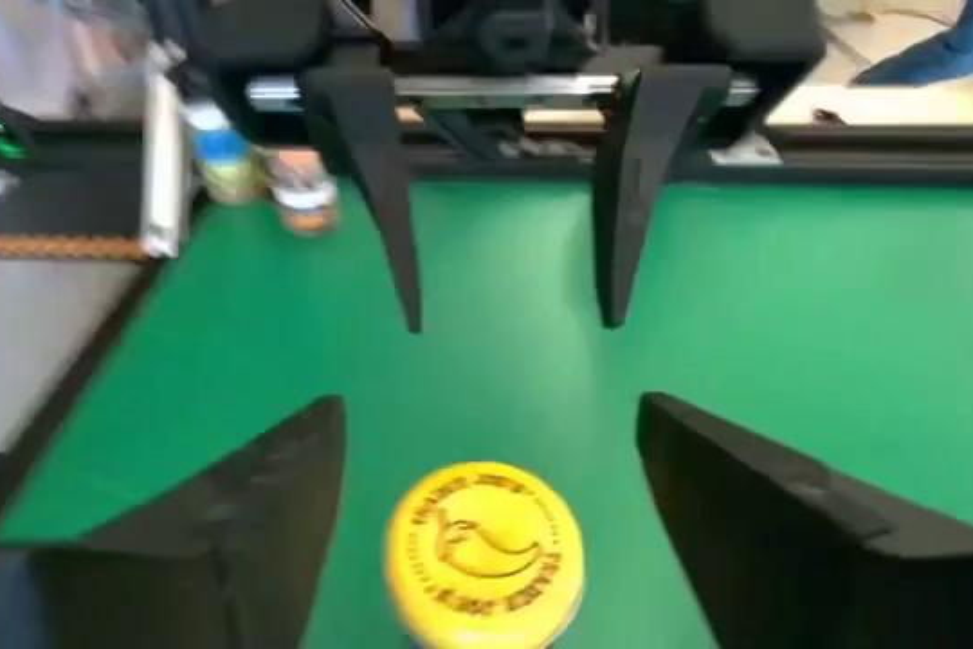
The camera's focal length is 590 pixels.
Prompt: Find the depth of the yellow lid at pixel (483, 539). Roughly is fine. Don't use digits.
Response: Fourteen centimetres

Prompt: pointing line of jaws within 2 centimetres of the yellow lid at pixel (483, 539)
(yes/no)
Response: No

